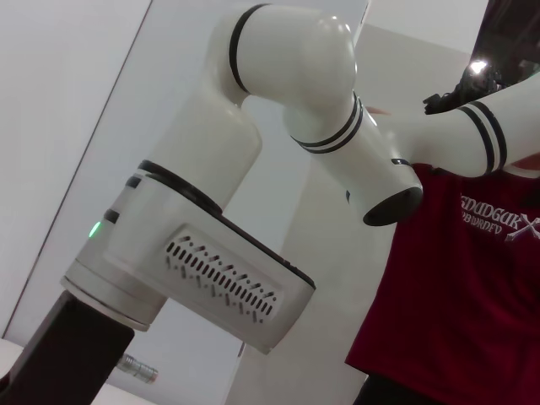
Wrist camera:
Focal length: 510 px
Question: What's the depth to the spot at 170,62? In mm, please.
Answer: Approx. 971 millimetres.

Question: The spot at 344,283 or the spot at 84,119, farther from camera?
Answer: The spot at 344,283.

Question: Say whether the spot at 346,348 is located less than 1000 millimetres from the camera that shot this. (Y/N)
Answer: N.

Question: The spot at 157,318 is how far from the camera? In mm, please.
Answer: Approx. 895 millimetres.

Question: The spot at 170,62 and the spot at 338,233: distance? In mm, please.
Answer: Approx. 1103 millimetres.

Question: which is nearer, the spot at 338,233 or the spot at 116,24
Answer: The spot at 116,24.

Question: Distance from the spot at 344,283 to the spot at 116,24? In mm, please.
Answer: Approx. 1271 millimetres.

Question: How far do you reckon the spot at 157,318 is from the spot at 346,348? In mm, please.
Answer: Approx. 1110 millimetres.

